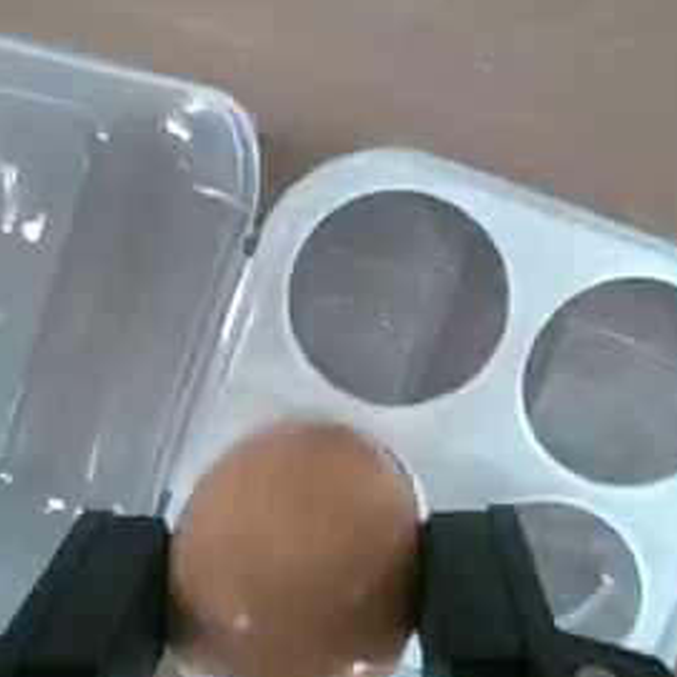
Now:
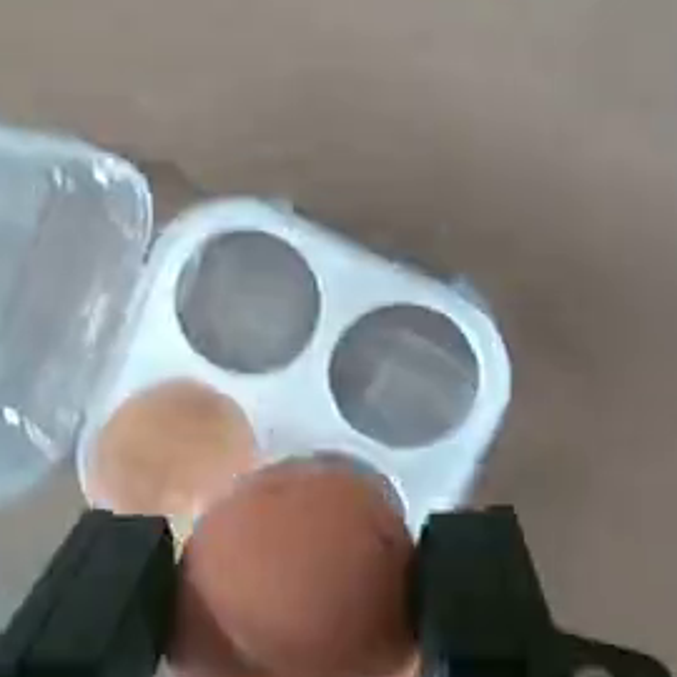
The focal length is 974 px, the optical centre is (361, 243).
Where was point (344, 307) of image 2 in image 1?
[541, 293]
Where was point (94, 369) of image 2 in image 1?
[179, 419]
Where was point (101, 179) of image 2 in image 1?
[178, 130]
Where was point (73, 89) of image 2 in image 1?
[97, 15]
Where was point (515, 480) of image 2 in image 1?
out of view
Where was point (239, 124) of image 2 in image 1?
[342, 50]
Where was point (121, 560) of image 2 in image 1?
on the gripper
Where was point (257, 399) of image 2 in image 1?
[419, 437]
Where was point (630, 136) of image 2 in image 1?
out of view
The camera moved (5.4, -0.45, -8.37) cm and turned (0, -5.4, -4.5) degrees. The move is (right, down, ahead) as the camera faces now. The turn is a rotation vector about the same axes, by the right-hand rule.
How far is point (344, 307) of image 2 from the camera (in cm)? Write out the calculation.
Match in image 1: (541, 293)
Lens distortion: small
Corrected for the turn = (541, 293) rotated by (0, 5.4, 4.5) degrees = (633, 312)
Shift in x = 633 - 344 = 289 px
Pixels from centre = 633 - 361 = 272 px
Depth = (focal length × move right - pixels from centre × move ahead) / shift = (974 × 5.4 - 272 × (-8.37)) / 289 = (5259.6 - (-2276.64)) / 289 = 7536.24 / 289 = 26.1 cm
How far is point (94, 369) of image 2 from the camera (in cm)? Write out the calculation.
Match in image 1: (179, 419)
Lens distortion: small
Corrected for the turn = (179, 419) rotated by (0, 5.4, 4.5) degrees = (260, 406)
Shift in x = 260 - 94 = 166 px
Pixels from centre = 260 - 361 = -101 px
Depth = (focal length × move right - pixels from centre × move ahead) / shift = (974 × 5.4 - (-101) × (-8.37)) / 166 = (5259.6 - 845.37) / 166 = 4414.23 / 166 = 26.6 cm
